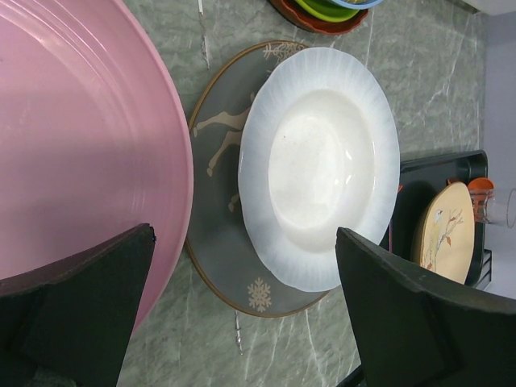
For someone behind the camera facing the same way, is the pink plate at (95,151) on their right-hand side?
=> no
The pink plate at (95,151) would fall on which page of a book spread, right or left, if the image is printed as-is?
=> left
